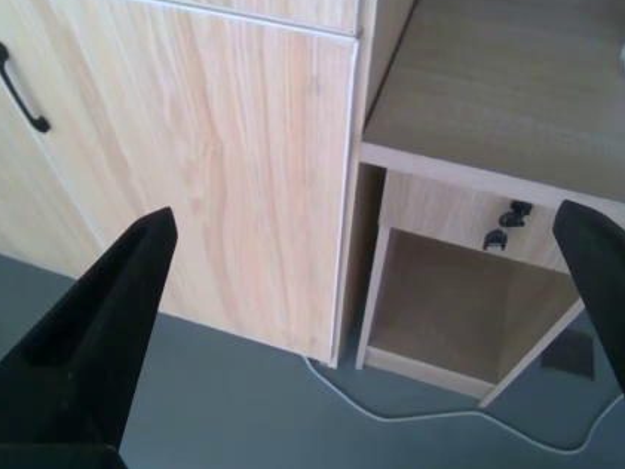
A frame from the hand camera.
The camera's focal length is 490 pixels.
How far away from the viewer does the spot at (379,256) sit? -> 26.8 inches.
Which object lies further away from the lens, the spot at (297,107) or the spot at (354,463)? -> The spot at (354,463).
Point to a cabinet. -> (214,159)
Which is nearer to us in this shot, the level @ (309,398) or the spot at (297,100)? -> This image doesn't seem to have a level in it.
